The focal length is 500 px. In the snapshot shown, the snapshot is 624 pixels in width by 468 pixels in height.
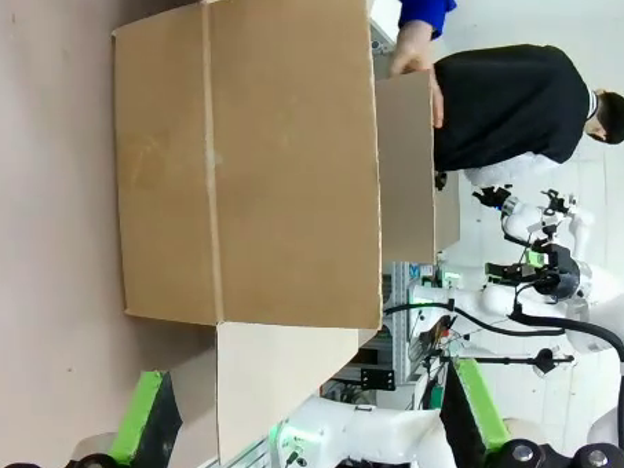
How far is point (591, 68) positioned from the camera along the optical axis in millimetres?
2517

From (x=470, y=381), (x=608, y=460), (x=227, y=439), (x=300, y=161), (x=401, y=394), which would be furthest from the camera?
(x=401, y=394)

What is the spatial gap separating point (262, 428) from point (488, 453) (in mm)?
373

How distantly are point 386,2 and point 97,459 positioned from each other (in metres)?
1.334

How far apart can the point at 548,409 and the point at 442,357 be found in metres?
1.129

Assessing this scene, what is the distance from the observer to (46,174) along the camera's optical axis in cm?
33.3

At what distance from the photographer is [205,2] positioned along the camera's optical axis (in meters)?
0.343

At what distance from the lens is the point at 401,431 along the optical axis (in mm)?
893

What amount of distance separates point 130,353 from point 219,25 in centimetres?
28.6

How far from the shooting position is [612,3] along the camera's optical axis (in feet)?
7.143

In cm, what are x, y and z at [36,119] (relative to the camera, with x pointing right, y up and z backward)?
(-20.2, 8.5, -32.3)

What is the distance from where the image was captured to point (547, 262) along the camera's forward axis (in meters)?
0.808

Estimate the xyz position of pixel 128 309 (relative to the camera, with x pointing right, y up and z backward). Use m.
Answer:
(-0.157, -0.065, -0.407)

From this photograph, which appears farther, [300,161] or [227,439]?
[227,439]

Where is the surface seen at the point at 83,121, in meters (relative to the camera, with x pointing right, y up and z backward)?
(-0.182, 0.090, -0.365)

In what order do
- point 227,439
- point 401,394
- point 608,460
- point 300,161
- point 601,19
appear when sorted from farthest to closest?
point 601,19 → point 401,394 → point 227,439 → point 300,161 → point 608,460

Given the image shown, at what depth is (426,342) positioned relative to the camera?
219.5cm

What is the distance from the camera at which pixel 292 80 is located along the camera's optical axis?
12.60 inches

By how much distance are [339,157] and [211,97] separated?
108 mm

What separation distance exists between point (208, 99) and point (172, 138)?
0.043 m

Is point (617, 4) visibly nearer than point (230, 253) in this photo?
No

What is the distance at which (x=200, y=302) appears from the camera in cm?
36.8

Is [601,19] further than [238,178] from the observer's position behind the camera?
Yes
